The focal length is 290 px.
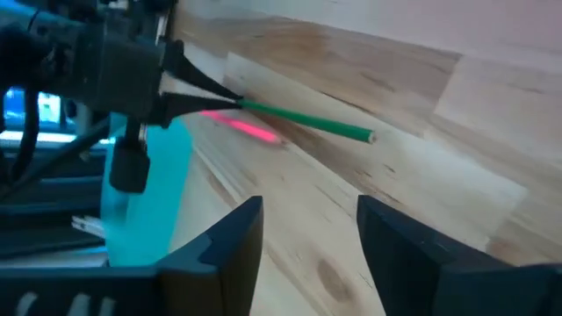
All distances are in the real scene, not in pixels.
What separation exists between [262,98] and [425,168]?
0.514 ft

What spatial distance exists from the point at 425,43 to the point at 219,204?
9.78 inches

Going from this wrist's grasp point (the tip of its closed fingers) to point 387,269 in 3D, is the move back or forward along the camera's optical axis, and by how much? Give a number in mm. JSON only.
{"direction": "back", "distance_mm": 28}

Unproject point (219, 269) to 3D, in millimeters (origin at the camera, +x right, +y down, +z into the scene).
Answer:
(-13, 22, 58)

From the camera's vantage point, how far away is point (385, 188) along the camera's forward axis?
0.163 m

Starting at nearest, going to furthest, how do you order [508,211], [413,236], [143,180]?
[413,236]
[508,211]
[143,180]

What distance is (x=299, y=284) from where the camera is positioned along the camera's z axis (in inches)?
8.43

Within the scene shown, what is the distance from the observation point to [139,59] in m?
0.171

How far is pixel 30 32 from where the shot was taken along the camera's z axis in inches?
7.11

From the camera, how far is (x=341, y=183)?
18.7cm

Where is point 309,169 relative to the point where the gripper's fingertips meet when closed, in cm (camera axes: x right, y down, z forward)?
(0.7, -1.0, 10.1)

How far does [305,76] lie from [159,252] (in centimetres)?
35.8

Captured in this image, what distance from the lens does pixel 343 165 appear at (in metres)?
0.187

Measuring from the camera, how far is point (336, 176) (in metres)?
0.190

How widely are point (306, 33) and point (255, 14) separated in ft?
0.264

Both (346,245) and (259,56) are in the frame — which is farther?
(259,56)

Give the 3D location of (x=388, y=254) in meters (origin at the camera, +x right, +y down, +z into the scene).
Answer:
(0.029, 0.027, 0.080)

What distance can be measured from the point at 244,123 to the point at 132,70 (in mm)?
121

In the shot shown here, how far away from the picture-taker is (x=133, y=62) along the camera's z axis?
0.557ft

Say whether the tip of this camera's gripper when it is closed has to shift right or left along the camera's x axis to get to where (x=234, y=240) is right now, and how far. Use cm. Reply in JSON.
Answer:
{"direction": "left", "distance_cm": 2.3}

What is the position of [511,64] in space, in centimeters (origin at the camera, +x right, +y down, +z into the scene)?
(9.6, -4.0, 12.0)

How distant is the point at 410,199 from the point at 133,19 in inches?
7.45

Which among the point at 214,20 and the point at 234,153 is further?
the point at 214,20

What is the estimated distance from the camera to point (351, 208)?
181 mm

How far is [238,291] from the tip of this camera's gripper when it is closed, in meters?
0.047

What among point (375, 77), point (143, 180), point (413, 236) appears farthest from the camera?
point (143, 180)
